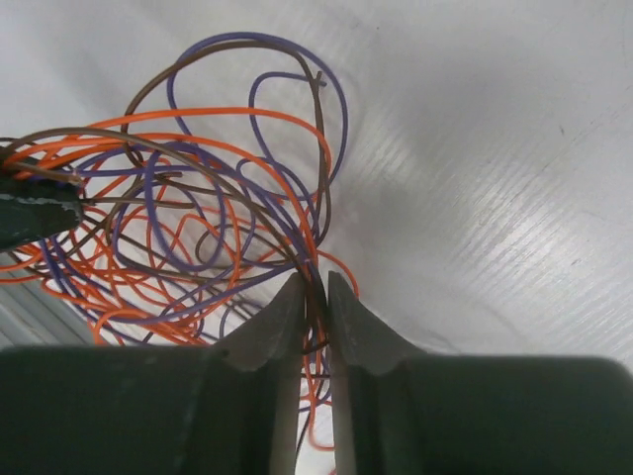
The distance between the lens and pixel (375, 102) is six inches.
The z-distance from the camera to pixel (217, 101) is seven inches.
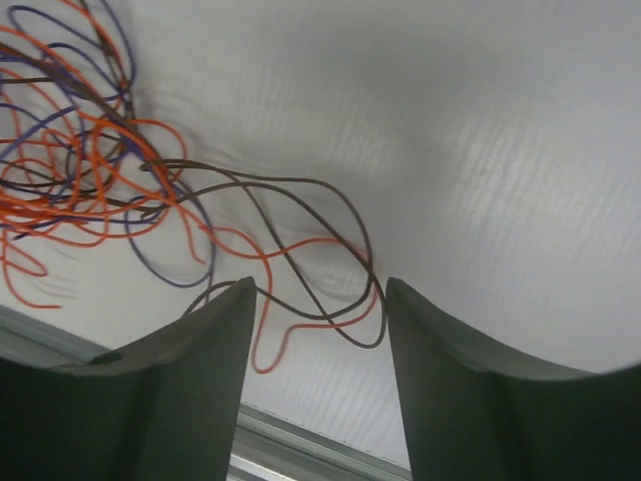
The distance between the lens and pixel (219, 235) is eight inches.
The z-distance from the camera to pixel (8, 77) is eight inches.
